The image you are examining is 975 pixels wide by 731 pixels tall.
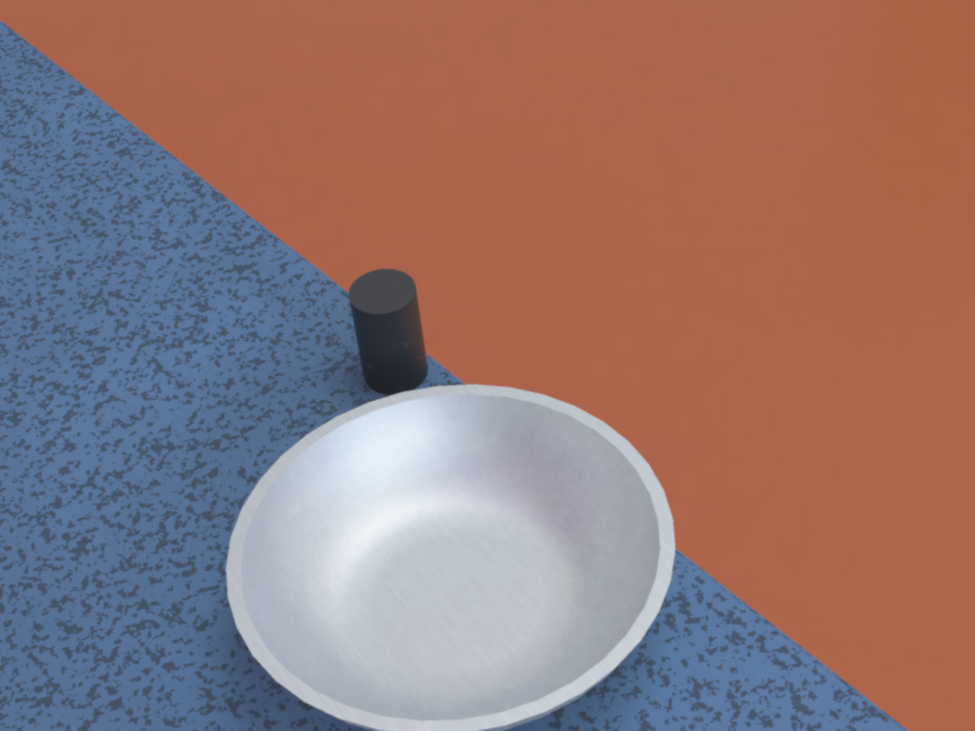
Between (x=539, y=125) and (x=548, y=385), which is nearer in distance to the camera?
(x=548, y=385)

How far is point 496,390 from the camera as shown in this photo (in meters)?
0.378

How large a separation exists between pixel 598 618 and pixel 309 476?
0.070 metres

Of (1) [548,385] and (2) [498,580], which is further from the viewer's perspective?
(1) [548,385]

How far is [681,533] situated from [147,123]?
0.687m

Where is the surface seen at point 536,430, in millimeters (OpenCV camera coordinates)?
(11, 14, 376)

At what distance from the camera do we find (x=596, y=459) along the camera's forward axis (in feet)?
1.208

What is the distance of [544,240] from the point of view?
140.8cm

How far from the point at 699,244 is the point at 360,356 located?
3.293ft

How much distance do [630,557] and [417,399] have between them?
6.1 centimetres

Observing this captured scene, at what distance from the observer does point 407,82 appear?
1.586 metres

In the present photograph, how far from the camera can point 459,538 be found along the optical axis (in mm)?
373

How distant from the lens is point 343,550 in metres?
0.371

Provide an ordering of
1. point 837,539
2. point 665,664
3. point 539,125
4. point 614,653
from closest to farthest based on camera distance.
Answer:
point 614,653 → point 665,664 → point 837,539 → point 539,125

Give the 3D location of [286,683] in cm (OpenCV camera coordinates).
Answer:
(-3.8, 6.1, 32.6)

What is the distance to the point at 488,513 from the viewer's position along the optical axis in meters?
0.377

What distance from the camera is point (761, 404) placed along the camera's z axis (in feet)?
4.115
